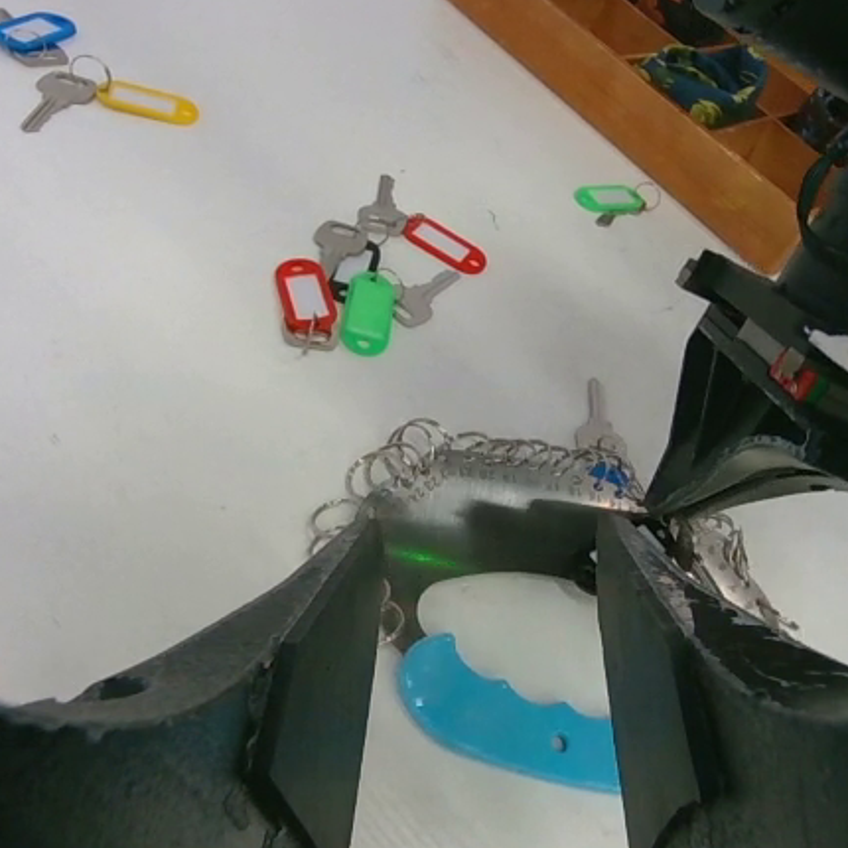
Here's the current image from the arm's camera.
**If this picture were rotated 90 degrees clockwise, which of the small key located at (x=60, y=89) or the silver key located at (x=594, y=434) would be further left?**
the silver key

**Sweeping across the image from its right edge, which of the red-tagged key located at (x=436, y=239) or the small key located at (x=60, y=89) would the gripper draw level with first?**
the red-tagged key

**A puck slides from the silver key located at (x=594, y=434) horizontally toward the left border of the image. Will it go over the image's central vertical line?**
yes

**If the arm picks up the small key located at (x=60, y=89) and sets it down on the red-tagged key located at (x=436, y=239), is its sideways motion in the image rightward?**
yes

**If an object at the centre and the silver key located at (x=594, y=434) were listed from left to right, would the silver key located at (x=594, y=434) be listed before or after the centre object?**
after

